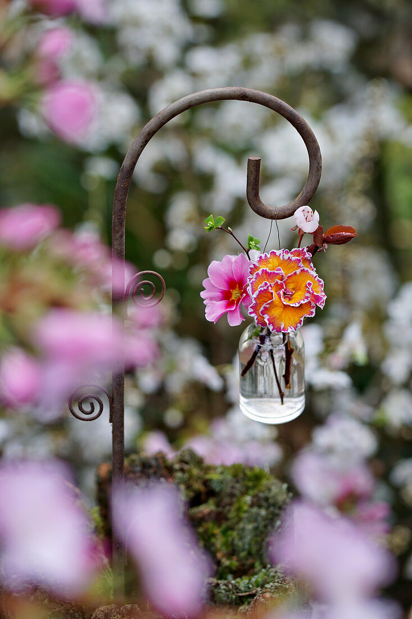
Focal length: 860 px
* **camera range to the glass bottle vase:** 55.1 cm
* **distance camera to the orange ruffled primrose flower at (284, 289):** 50.9 cm
* **the curved iron rod at (252, 201) or the spot at (171, 461) in front:** the curved iron rod at (252, 201)
* **measured depth of the mini bouquet:** 50.5 cm
* **depth order the spot at (12, 515) vs the spot at (48, 47) - farther:** the spot at (48, 47)
* **the spot at (233, 446) depth value:** 82.2 cm
* **estimated 3D distance, the orange ruffled primrose flower at (284, 289) to the mini bouquet at (271, 312):** 1.6 cm
* **spatial distance the glass bottle vase at (271, 375) to the curved iron rod at (252, 201):** 11.2 cm
